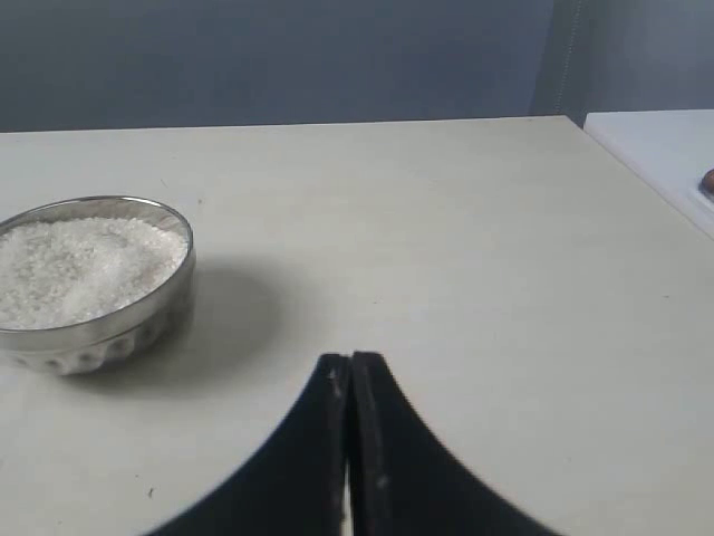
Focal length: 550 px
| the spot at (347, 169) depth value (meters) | 0.579 |
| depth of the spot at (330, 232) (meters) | 0.480 |
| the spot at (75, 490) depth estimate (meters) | 0.282 |
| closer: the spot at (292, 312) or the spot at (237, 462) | spot at (237, 462) |
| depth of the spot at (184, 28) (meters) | 0.829 |
